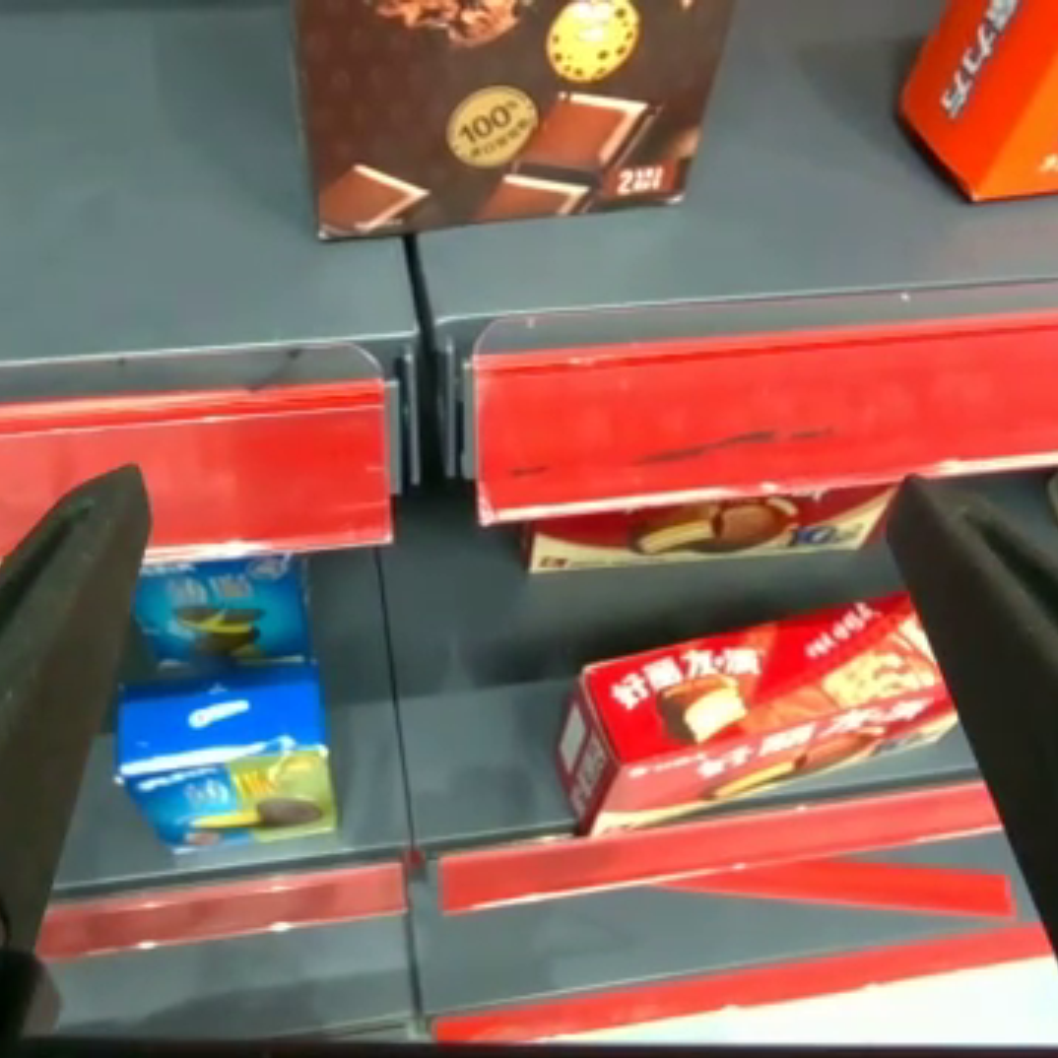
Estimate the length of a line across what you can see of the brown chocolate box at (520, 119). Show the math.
Real size ~ 8.5 cm
Opposite edges: (305, 119), (701, 119)
Apparent size = 701 - 305 = 396 px
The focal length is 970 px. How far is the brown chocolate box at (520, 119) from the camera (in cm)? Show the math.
Depth = focal length * real size / apparent size = 970 * 8.5 / 396 = 20.8 cm
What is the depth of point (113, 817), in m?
0.513
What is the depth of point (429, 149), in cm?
20.3
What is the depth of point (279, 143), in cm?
24.1
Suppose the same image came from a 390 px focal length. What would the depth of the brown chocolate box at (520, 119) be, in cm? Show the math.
Depth = focal length * real size / apparent size = 390 * 8.5 / 396 = 8.4 cm
